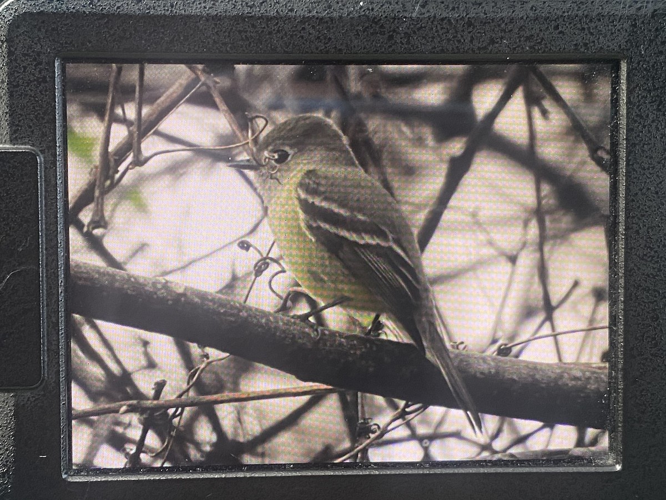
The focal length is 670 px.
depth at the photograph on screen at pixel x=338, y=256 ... 76 millimeters.
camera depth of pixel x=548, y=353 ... 76 millimeters.
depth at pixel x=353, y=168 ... 75 millimeters.
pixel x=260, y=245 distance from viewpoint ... 75 millimeters.
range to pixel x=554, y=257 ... 76 millimeters.
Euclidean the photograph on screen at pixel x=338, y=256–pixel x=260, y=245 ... 9 millimeters.
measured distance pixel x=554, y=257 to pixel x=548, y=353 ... 11 millimeters.
